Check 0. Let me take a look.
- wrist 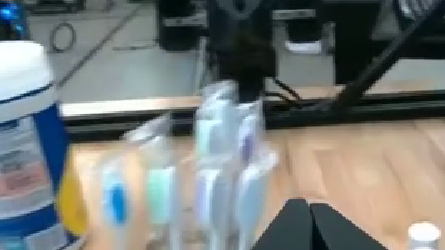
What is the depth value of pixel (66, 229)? 474 mm
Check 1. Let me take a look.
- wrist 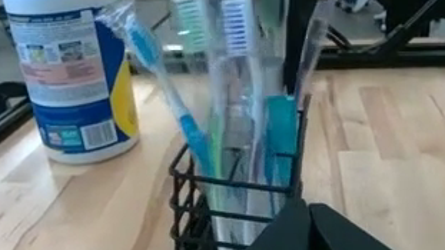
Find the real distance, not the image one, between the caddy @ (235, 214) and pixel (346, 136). 285 mm
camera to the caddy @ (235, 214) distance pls 271 mm
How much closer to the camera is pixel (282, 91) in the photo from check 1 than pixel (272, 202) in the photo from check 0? 264 mm
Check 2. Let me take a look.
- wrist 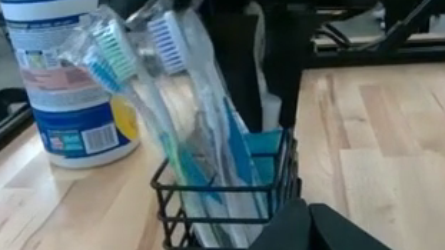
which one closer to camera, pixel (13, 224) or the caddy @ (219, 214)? The caddy @ (219, 214)
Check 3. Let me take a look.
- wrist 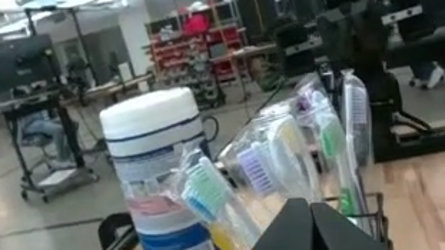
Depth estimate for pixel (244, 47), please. 4720 mm
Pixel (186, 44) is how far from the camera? 4785 mm
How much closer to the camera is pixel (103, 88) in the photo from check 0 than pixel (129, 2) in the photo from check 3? 1980 mm
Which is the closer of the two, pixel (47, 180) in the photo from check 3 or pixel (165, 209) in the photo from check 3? Pixel (165, 209) in the photo from check 3
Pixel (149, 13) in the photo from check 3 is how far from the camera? 4900 mm
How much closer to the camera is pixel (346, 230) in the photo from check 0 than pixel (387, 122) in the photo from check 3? 628 mm
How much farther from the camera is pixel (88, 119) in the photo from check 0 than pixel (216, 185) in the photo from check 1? 507 mm
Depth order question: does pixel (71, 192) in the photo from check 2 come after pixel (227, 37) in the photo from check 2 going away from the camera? Yes
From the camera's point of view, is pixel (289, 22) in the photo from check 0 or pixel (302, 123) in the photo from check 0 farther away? Pixel (302, 123) in the photo from check 0
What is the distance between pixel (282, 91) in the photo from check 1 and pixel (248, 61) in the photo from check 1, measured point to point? 34 mm
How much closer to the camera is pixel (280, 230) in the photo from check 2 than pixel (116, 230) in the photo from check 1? 314 mm
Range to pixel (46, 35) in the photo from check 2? 454 mm
